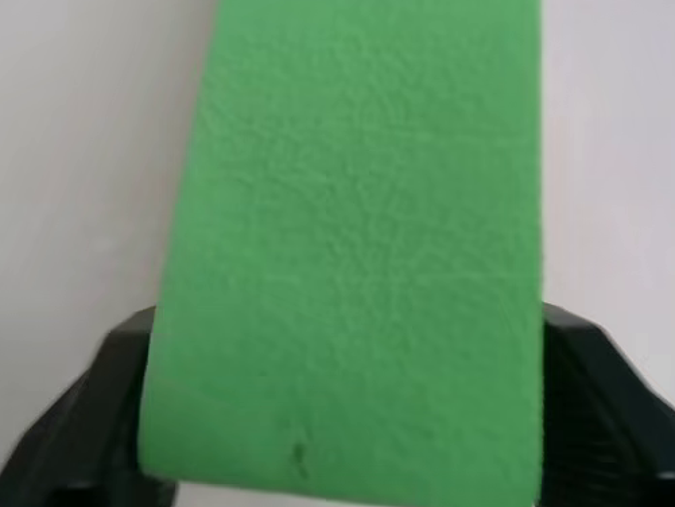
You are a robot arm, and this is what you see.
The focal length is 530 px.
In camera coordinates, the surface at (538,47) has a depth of 7.0cm.
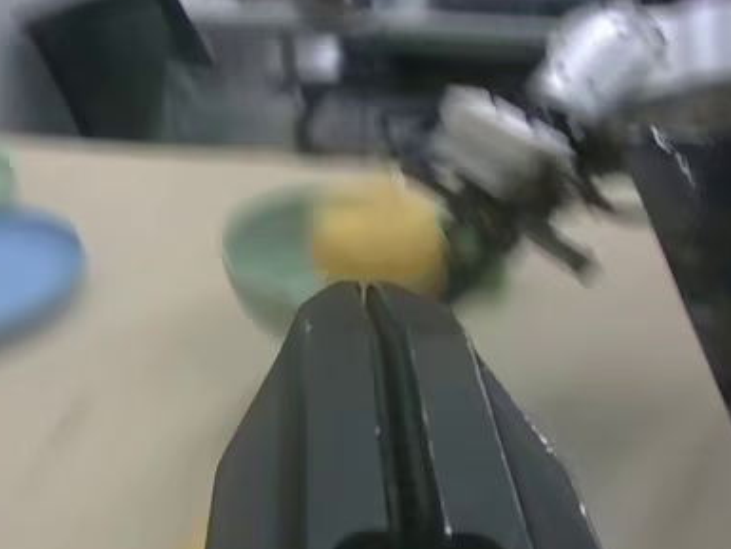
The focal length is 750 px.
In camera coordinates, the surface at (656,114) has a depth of 37.5cm.
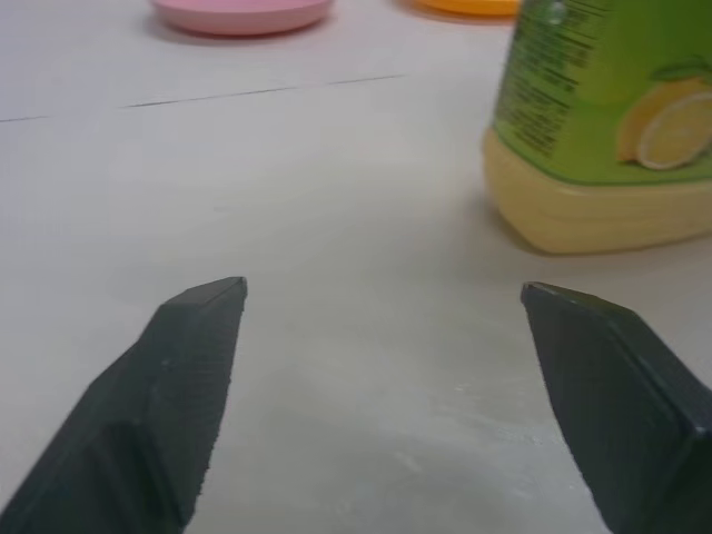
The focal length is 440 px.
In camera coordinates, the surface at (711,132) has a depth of 13.2cm.
